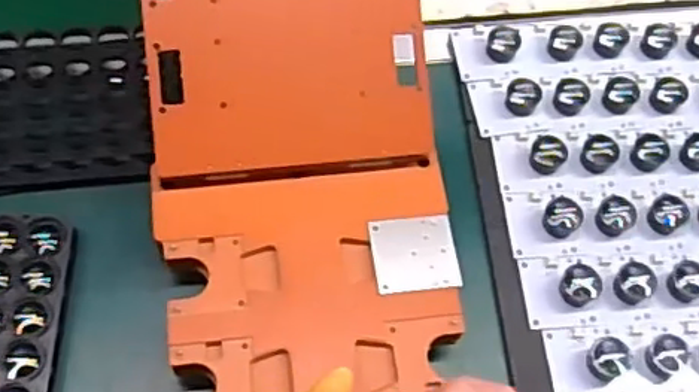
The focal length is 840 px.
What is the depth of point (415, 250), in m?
0.478
